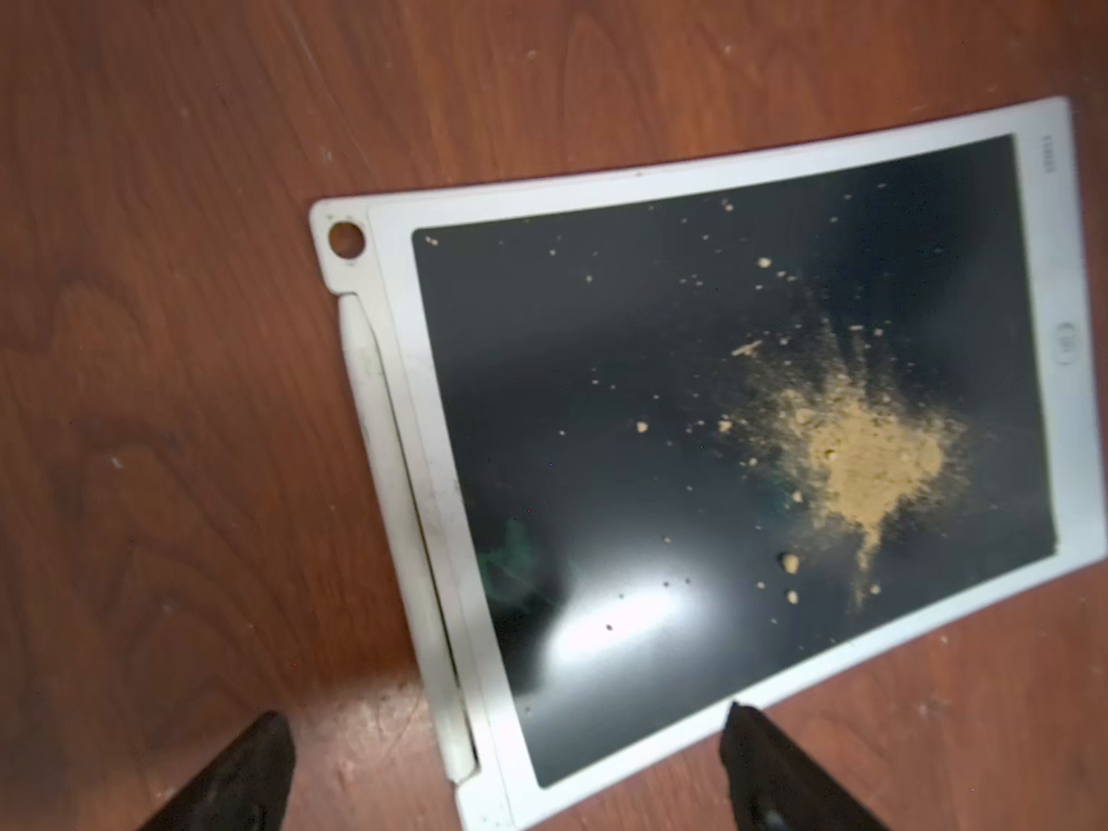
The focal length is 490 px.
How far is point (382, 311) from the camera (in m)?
0.12
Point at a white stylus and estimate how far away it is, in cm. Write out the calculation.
Position in the image: (399, 529)
Opposite edges: (347, 293), (463, 782)
Size in the image = √((463 - 347)² + (782 - 293)²) = 503 px
Actual size ≈ 12.3 cm
Depth = focal length × actual size / size in the image = 490 × 12.3 / 503 = 12.0 cm
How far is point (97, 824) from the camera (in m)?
0.11
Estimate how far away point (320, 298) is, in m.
0.12
